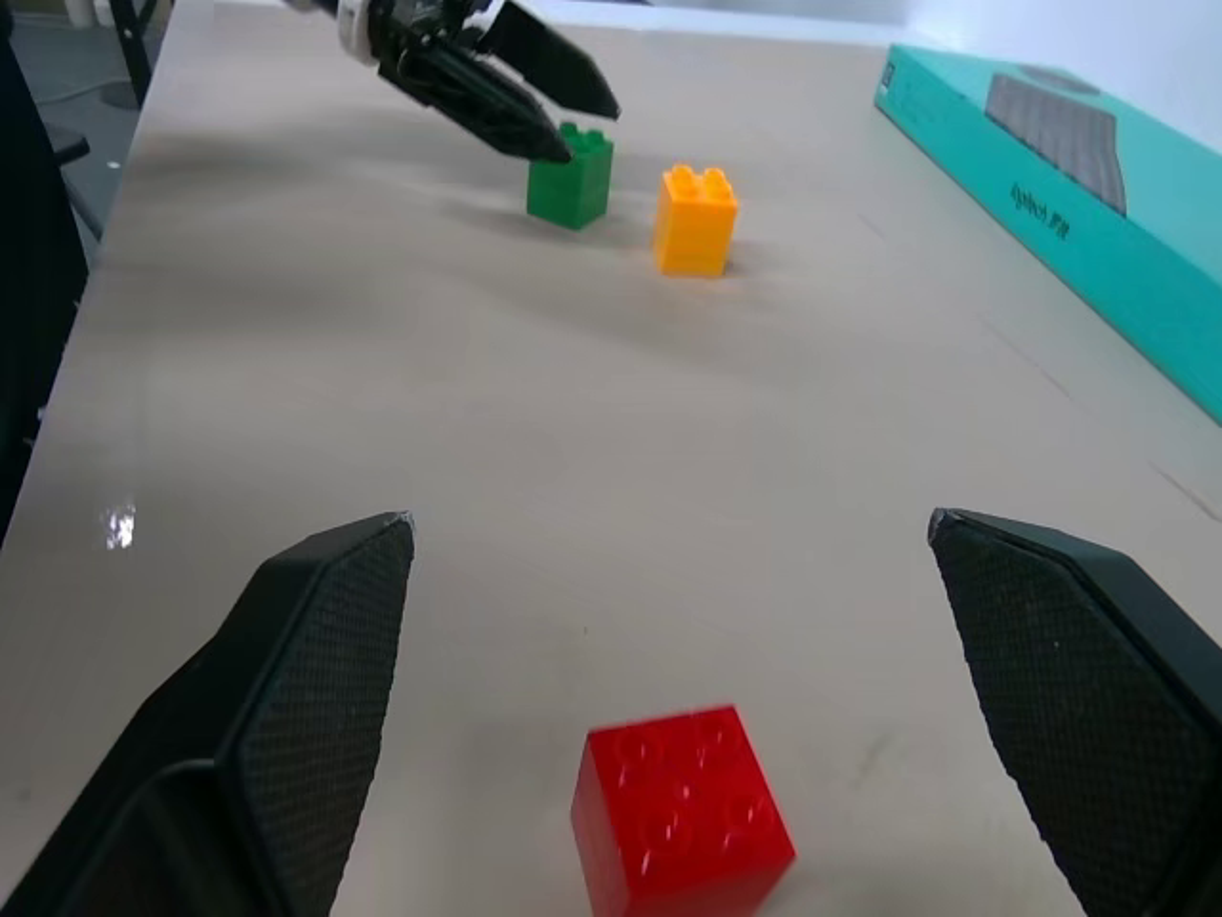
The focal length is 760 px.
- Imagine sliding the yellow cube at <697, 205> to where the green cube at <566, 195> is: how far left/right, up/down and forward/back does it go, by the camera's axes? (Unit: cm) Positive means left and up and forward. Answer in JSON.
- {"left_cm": 5.7, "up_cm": 1.3, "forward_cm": 2.5}
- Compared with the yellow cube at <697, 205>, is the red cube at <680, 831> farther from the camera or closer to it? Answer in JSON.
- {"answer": "closer"}
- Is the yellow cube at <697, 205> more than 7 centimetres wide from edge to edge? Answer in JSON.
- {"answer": false}
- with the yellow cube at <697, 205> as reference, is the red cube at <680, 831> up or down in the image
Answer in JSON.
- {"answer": "down"}
